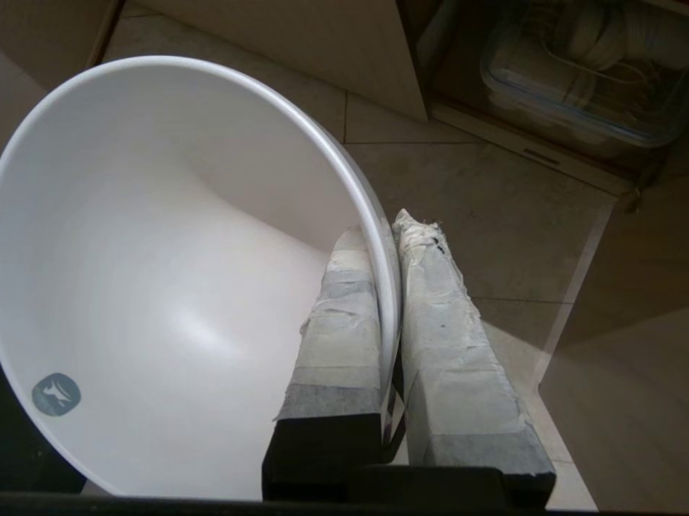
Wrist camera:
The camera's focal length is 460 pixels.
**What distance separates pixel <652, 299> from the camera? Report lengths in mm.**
575 mm

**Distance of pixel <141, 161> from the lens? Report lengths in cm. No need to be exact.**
15 cm

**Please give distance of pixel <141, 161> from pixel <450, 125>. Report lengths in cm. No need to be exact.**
95 cm

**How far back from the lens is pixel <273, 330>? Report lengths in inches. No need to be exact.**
7 in

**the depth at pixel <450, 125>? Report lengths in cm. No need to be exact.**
101 cm

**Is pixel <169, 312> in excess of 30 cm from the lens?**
no

